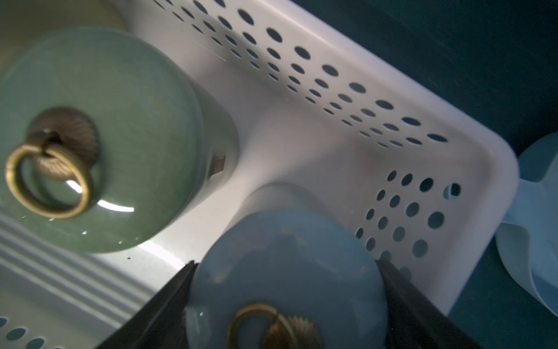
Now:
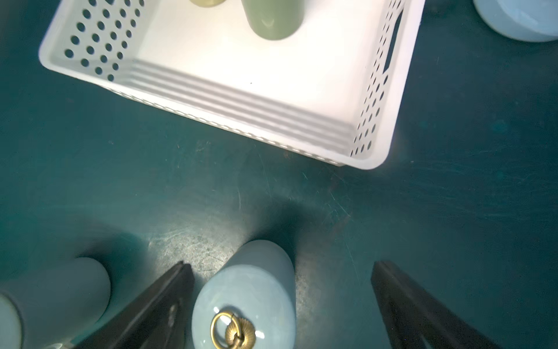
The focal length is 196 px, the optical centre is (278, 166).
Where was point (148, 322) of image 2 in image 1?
on the gripper
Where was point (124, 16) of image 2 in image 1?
out of view
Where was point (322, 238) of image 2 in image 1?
out of view
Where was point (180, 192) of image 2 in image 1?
out of view
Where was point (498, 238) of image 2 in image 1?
out of view
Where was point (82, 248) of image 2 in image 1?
out of view
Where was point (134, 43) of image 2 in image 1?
out of view
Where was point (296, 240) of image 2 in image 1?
out of view
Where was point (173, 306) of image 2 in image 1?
on the gripper
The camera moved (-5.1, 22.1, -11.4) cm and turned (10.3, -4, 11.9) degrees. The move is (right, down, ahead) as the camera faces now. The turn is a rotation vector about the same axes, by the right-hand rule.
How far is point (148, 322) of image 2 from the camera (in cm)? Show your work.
In image 1: it moves with the camera, so can't triangulate
Estimated depth ≈ 6.0 cm
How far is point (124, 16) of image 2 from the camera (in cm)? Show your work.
In image 1: out of view, so can't triangulate
Estimated depth ≈ 25.1 cm
